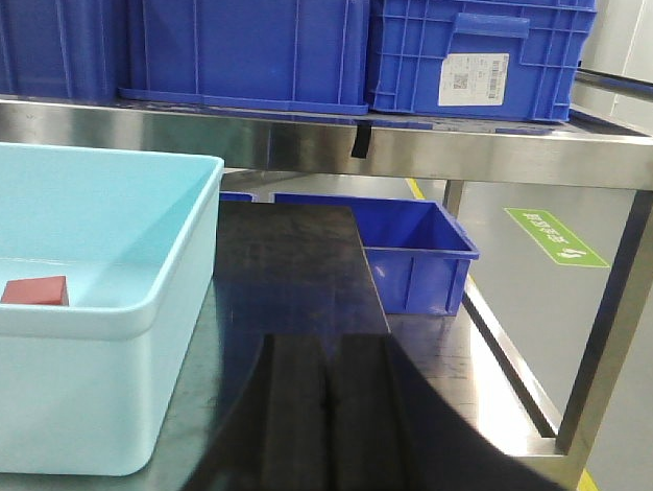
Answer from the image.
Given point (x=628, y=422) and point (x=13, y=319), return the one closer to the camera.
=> point (x=13, y=319)
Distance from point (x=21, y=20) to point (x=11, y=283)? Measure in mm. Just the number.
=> 398
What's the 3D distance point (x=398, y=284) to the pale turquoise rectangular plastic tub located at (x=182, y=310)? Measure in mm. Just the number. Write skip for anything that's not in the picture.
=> 842
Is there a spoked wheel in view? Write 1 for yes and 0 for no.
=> 0
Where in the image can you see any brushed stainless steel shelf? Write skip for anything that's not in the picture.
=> (x=462, y=153)
